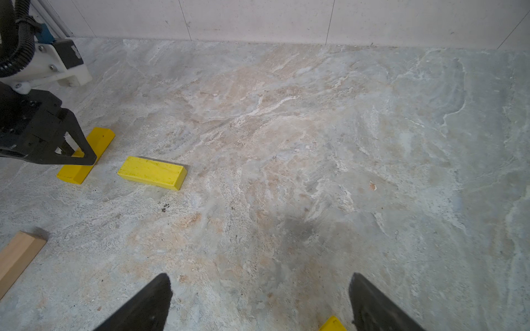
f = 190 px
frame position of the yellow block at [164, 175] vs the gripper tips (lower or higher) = higher
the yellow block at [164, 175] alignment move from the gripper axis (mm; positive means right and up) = -124, -23
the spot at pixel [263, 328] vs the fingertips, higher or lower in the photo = lower
